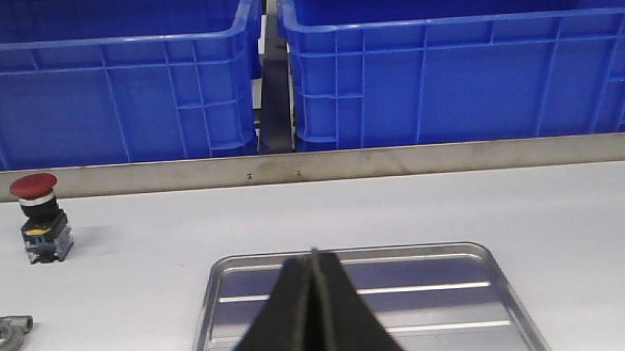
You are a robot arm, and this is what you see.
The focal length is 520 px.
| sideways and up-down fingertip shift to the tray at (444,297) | 106 mm to the right, 180 mm down |
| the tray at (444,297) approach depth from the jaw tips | 249 mm |
